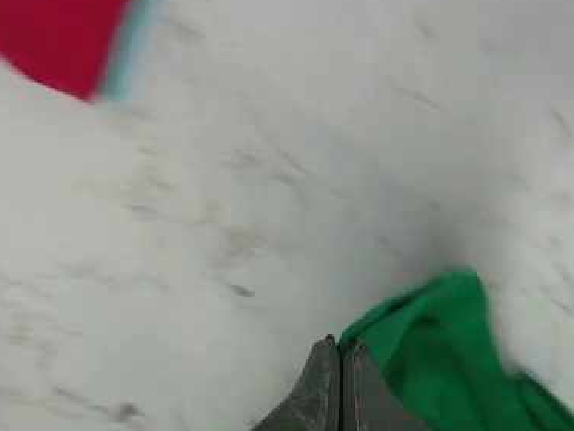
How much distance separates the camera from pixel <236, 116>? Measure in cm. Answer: 33.1
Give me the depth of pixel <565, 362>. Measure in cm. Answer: 26.0
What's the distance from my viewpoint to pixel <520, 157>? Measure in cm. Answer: 26.0
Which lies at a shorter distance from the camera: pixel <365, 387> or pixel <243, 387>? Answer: pixel <365, 387>
